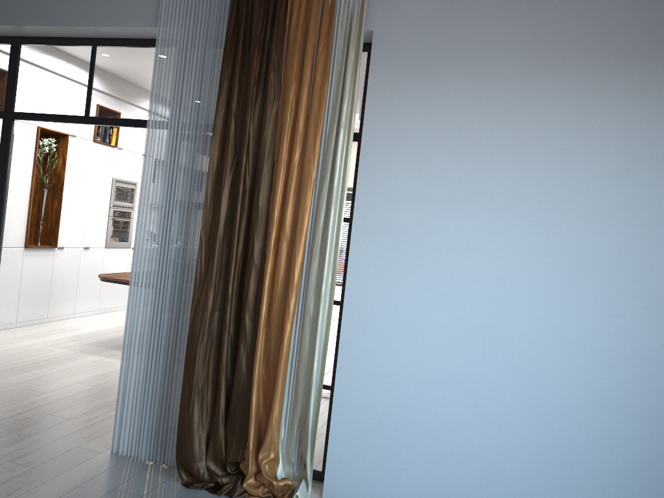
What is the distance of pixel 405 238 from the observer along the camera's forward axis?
3210mm

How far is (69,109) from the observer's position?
409 cm

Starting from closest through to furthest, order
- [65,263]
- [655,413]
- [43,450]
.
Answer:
[655,413]
[43,450]
[65,263]

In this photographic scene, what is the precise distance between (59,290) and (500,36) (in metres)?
6.42

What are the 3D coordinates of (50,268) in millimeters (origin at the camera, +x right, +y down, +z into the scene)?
(-3526, 429, 7212)

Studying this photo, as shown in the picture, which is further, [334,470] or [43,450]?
[43,450]

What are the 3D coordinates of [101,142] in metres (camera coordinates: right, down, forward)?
(-3.14, -1.24, 7.83)

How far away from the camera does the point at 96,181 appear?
7.87 m

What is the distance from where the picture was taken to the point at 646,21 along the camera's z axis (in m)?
2.91

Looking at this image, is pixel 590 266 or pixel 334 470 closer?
pixel 590 266

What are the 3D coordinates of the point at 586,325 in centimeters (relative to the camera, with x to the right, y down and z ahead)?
(131, 47, 295)

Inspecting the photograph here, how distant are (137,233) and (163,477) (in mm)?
1463

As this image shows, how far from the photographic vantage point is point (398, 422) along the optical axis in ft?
10.5

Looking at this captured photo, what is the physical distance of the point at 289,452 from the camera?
3.28 metres

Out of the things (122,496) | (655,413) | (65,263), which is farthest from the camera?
(65,263)

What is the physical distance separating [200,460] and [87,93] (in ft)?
8.51

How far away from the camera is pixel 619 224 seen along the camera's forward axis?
292 cm

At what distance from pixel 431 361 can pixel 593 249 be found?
3.38ft

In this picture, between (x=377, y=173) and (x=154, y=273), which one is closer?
(x=377, y=173)

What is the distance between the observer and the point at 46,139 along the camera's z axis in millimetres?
6931

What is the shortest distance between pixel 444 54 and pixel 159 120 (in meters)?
1.78

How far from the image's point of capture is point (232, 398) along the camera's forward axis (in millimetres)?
3310

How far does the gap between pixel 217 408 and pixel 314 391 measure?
577 millimetres
